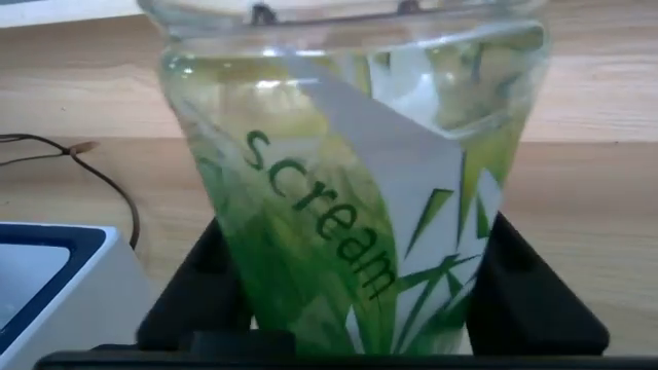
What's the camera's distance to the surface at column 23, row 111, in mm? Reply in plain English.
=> That's 523 mm.
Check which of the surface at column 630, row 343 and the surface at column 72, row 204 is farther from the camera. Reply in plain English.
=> the surface at column 72, row 204
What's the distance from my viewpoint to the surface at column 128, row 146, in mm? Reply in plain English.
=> Around 490 mm.
